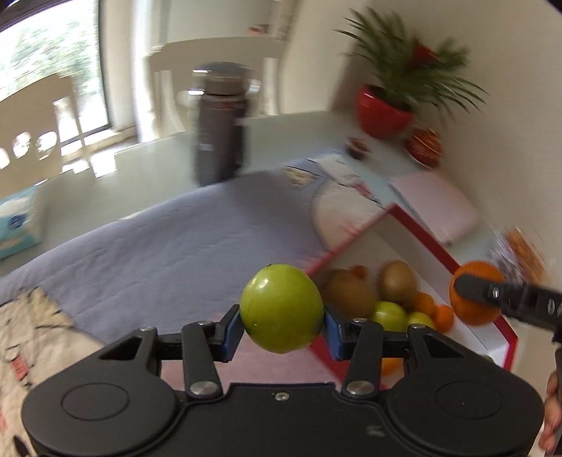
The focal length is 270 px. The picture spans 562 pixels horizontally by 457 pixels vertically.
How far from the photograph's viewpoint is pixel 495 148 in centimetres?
49.6

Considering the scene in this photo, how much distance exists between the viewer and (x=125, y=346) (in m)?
0.074

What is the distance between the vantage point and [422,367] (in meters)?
0.062

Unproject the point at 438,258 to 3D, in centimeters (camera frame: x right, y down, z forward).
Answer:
(22.7, 4.0, 33.6)

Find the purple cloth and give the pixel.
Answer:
(155, 246)

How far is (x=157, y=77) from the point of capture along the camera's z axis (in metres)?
0.458

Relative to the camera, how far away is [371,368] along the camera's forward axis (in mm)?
65

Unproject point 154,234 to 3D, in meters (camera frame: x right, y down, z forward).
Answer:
(-0.161, 0.006, 0.314)

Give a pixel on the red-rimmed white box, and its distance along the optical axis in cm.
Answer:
(428, 239), 34.0 cm

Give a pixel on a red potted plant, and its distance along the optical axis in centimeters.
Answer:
(385,110), 57.5 centimeters

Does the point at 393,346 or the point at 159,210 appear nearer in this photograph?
the point at 393,346

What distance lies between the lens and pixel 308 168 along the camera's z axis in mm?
440

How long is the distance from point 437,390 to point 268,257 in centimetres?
29.3

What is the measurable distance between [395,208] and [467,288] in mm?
244

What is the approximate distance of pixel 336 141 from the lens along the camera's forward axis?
1.954 feet

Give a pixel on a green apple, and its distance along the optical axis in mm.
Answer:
[281, 308], 114 mm

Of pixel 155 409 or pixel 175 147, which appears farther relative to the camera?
pixel 175 147

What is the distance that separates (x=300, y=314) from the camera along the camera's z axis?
0.115 meters

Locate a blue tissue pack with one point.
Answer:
(15,224)

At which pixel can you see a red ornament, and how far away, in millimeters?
(424, 145), 578 millimeters

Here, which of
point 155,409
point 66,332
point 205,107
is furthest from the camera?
point 205,107

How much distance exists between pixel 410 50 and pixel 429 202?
372mm

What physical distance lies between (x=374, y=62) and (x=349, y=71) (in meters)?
0.100
